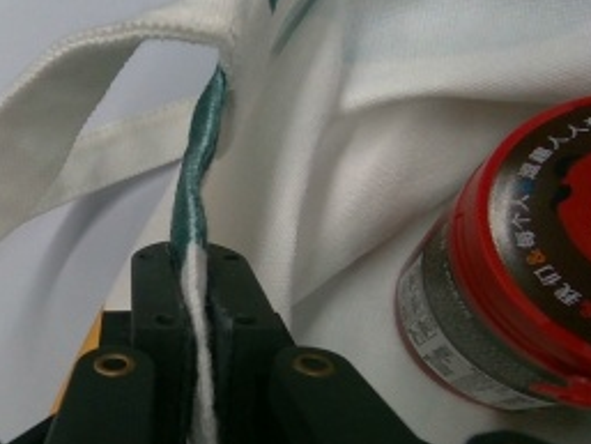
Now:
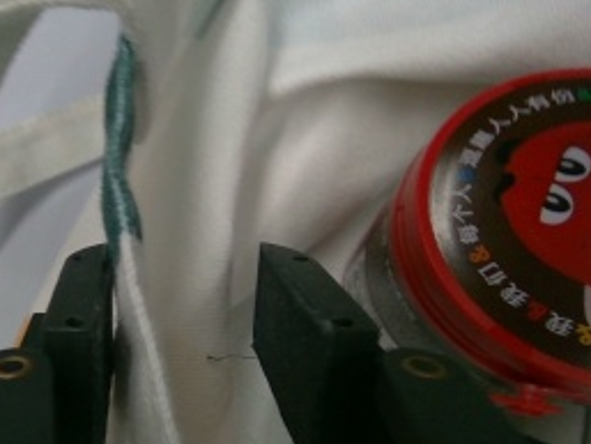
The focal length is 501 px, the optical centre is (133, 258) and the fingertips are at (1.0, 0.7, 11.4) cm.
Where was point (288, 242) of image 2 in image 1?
[348, 247]
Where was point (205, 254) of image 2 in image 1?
[269, 257]
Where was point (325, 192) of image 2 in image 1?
[386, 201]
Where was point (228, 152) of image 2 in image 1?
[297, 165]
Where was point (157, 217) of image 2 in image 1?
[224, 223]
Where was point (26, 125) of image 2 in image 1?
[104, 130]
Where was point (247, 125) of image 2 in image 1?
[316, 139]
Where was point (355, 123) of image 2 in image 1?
[419, 137]
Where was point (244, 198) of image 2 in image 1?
[310, 206]
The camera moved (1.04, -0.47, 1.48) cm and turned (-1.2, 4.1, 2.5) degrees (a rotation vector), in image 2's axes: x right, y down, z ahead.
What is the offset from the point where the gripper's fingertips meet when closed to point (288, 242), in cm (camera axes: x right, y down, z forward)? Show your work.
Same point in image 1: (348, 247)
Lens distortion: small
Corrected for the turn = (348, 247) rotated by (1.2, -4.1, -2.5) degrees = (306, 229)
Parallax in x = 306 - 288 = 18 px
Pixels from centre = 306 - 133 = 173 px
Depth = (focal length × move right - pixels from centre × move ahead) / parallax = (501 × 1.04 - 173 × 1.48) / 18 = (521.04 - 256.04) / 18 = 265 / 18 = 14.7 cm
Right of the camera = (x - centre x) × depth / focal length = (288 - 133) × 14.7 / 501 = 4.5 cm
Down from the camera = (y - centre y) × depth / focal length = (242 - 258) × 14.7 / 501 = -0.5 cm
From the fingertips = (right, down, depth) - fingertips = (4.5, -0.5, 14.7) - (1.0, 0.7, 11.4) = (3.5, -1.2, 3.3) cm
Between the fingers? no
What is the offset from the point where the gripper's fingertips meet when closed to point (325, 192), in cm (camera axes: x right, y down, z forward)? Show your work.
Same point in image 1: (386, 201)
Lens distortion: small
Corrected for the turn = (386, 201) rotated by (1.2, -4.1, -2.5) degrees = (340, 182)
Parallax in x = 340 - 325 = 15 px
Pixels from centre = 340 - 133 = 207 px
Depth = (focal length × move right - pixels from centre × move ahead) / parallax = (501 × 1.04 - 207 × 1.48) / 15 = (521.04 - 306.36) / 15 = 214.68 / 15 = 14.3 cm
Right of the camera = (x - centre x) × depth / focal length = (325 - 133) × 14.3 / 501 = 5.5 cm
Down from the camera = (y - centre y) × depth / focal length = (192 - 258) × 14.3 / 501 = -1.9 cm
From the fingertips = (right, down, depth) - fingertips = (5.5, -1.9, 14.3) - (1.0, 0.7, 11.4) = (4.5, -2.6, 2.9) cm
Between the fingers? no
